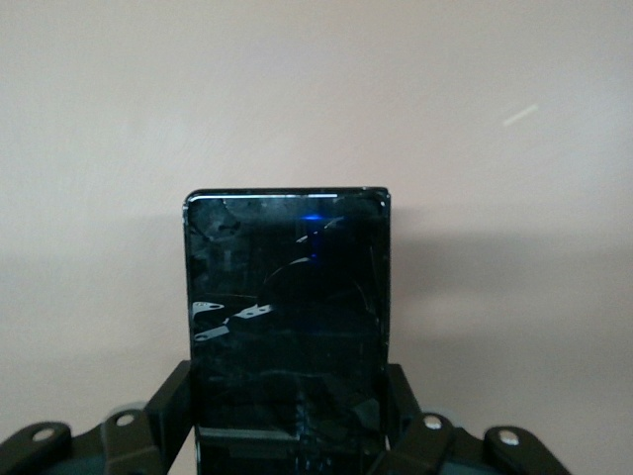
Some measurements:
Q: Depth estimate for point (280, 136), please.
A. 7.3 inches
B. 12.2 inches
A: A
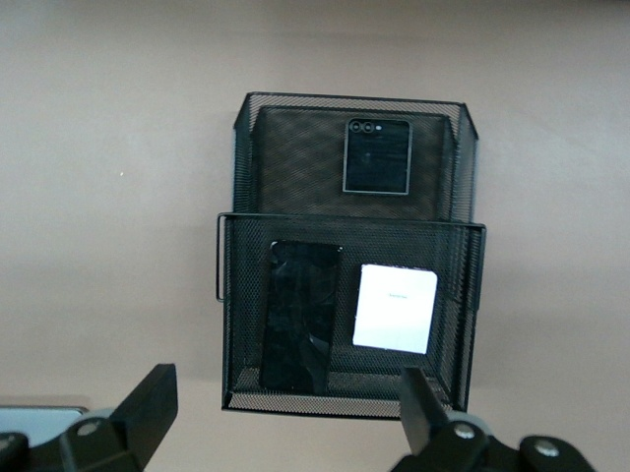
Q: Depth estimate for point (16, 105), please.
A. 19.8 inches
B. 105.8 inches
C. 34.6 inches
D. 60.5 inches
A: A
